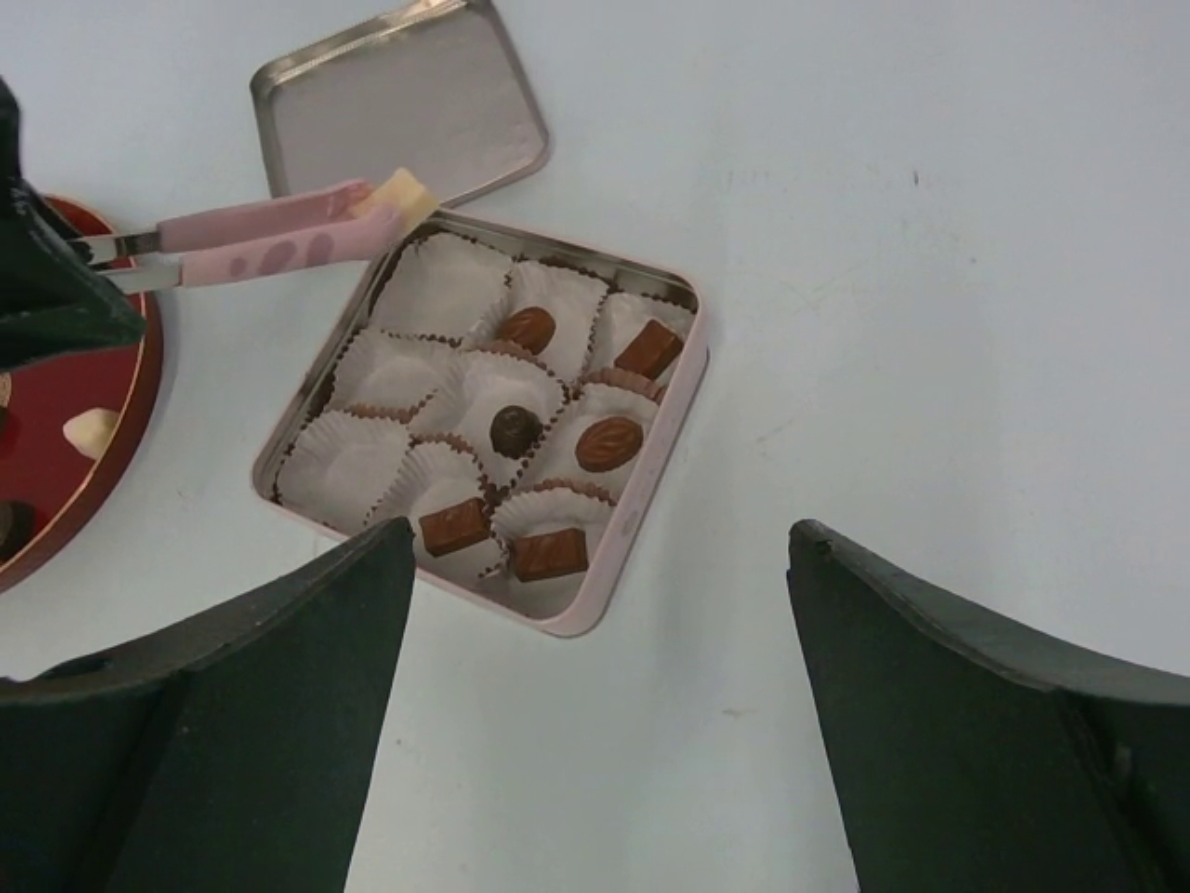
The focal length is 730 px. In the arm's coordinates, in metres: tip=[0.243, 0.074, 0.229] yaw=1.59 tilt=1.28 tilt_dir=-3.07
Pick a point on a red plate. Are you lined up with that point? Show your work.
Red plate: at (47, 475)
Going straight down, the gripper lands at: (683, 656)
Offset right in the picture ≈ -0.379 m
Offset up in the picture ≈ 0.113 m
Picture right, in the arm's axes = (cos(yaw), sin(yaw)) = (cos(1.59), sin(1.59)) = (-0.019, 1.000)
Picture up, in the arm's axes = (-sin(yaw), cos(yaw)) = (-1.000, -0.019)
Move = offset right × picture right + offset up × picture up = -0.379 × (-0.019, 1.000) + 0.113 × (-1.000, -0.019) = (-0.106, -0.381) m
Target = tip + move = (0.243, 0.074) + (-0.106, -0.381) = (0.137, -0.307) m
Length of the move = √((-0.106)² + (-0.381)²) = 0.395 m
Lined up (within 0.02 m)? 0.395 ≥ 0.02, so no
